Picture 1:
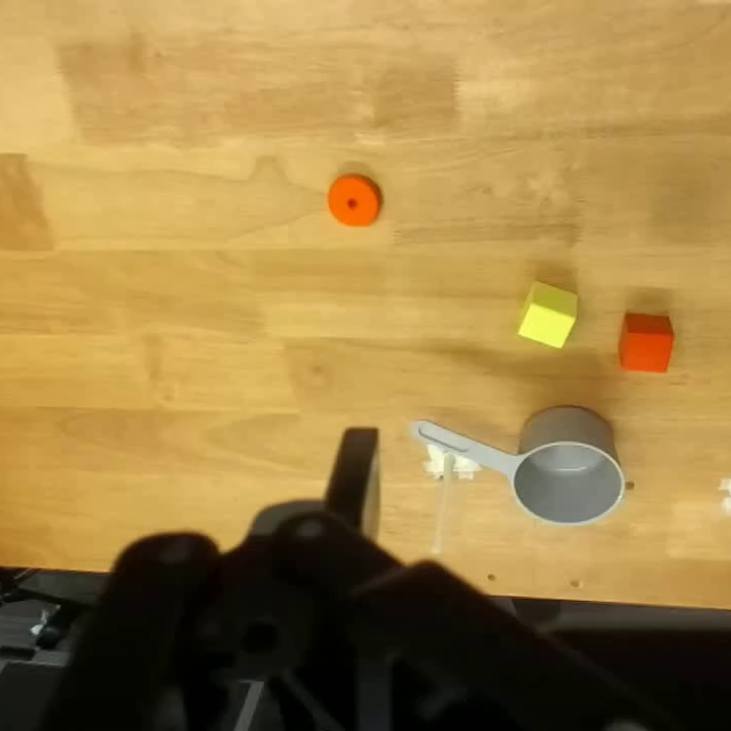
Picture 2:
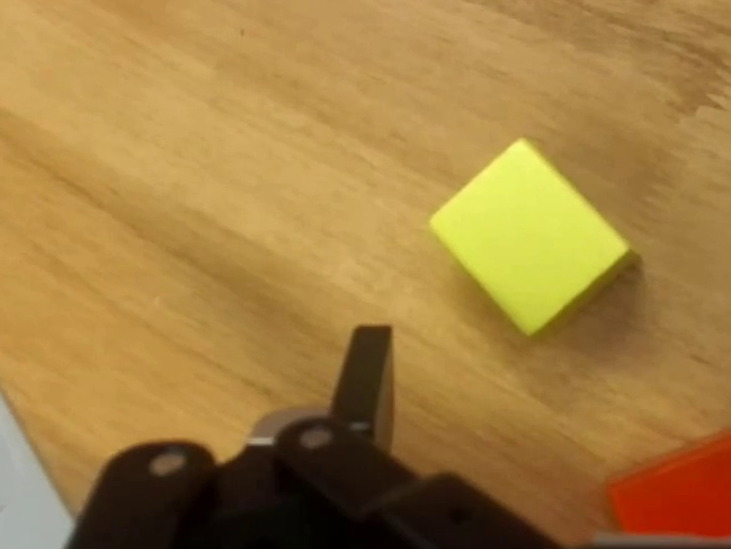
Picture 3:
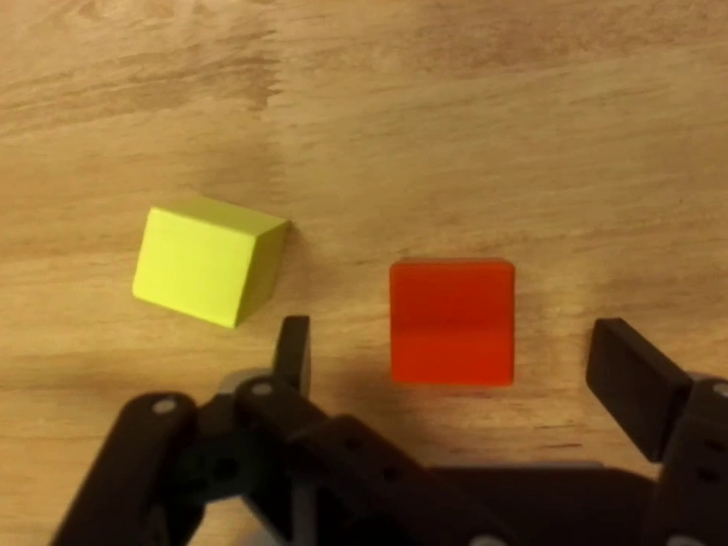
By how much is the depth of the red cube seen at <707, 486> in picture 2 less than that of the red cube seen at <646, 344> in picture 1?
14.2 inches
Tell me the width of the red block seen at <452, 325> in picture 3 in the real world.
1.2 inches
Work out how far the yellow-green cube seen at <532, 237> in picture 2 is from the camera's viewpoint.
6.8 inches
